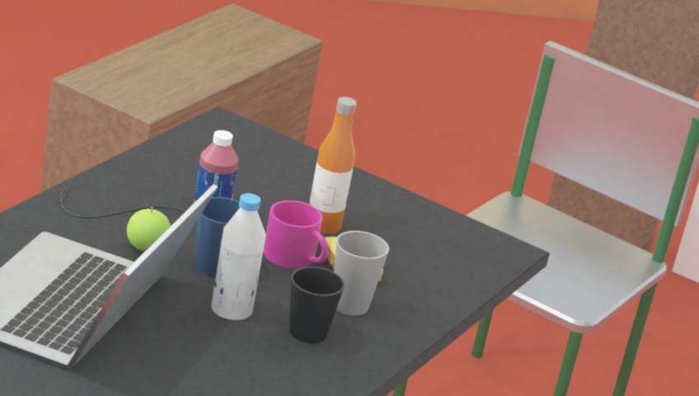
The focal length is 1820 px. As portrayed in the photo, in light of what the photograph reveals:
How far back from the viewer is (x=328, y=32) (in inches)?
242.13

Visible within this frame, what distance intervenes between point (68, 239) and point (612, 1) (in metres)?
2.326

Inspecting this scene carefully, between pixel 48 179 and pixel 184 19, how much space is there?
1592mm

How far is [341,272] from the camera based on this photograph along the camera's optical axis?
278.0 centimetres

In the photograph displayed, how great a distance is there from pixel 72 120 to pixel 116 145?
13.8 cm

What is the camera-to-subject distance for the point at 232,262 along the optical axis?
269.9 centimetres

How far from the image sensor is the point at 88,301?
2.694m

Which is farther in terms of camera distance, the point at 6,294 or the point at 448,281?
the point at 448,281

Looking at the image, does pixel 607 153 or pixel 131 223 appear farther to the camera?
pixel 607 153

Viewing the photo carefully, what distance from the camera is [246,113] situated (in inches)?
185.42

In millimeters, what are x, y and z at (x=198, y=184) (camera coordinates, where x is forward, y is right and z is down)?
(2999, -249, -22)

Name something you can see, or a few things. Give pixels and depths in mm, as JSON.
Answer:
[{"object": "bottle", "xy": [239, 261], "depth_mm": 2695}]

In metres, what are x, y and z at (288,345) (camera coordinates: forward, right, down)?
(2.708, -0.090, 0.219)

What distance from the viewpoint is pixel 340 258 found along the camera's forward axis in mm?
2771

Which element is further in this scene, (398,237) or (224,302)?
(398,237)

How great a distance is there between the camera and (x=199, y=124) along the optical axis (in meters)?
3.298

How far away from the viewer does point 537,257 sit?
3077 mm

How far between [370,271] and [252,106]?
2.009 m
